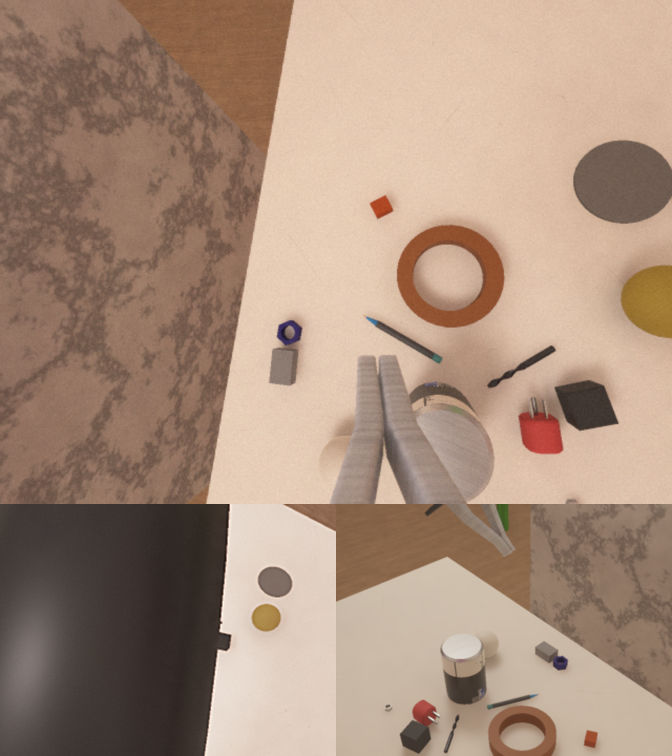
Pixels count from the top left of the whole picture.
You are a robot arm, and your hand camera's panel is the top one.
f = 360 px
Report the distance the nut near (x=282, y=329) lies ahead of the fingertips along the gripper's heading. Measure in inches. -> 9.9 inches.
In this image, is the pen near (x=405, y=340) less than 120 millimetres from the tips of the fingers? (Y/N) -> N.
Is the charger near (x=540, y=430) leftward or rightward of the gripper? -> Right.
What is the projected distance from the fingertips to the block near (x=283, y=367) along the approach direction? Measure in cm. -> 21.7 centimetres.
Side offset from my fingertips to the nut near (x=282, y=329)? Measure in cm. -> 7.6 centimetres to the left.
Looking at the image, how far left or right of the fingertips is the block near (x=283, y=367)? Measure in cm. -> 7.2 centimetres to the left.
